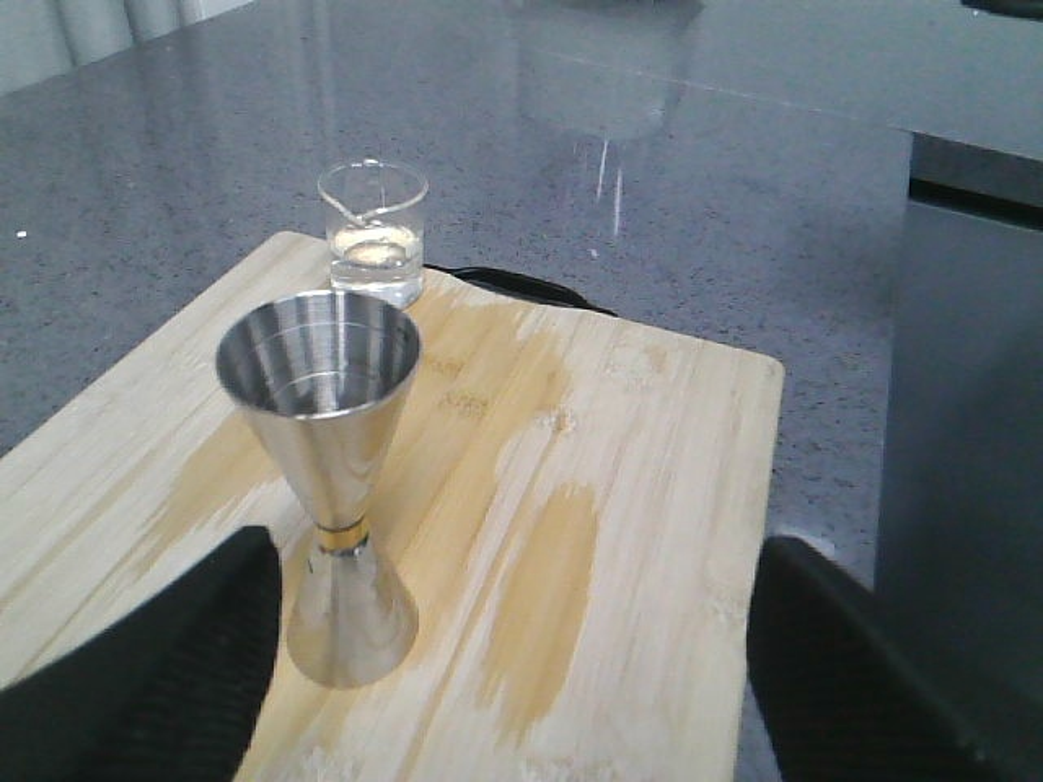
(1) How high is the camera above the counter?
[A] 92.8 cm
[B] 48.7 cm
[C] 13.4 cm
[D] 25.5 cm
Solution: [D] 25.5 cm
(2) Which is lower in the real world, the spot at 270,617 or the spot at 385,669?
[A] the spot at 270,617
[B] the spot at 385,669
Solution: [B] the spot at 385,669
